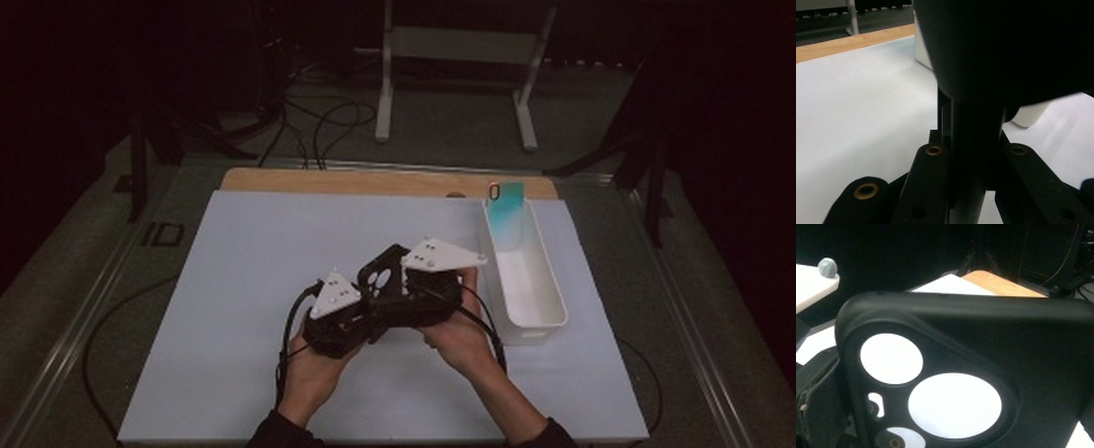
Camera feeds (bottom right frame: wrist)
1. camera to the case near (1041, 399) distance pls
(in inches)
3 in
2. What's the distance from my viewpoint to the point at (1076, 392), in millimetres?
78 mm
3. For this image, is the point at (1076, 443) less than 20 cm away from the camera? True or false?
False
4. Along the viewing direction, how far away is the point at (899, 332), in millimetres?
69 mm
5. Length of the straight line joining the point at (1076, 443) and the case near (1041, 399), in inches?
10 in
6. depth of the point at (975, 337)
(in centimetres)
7 cm
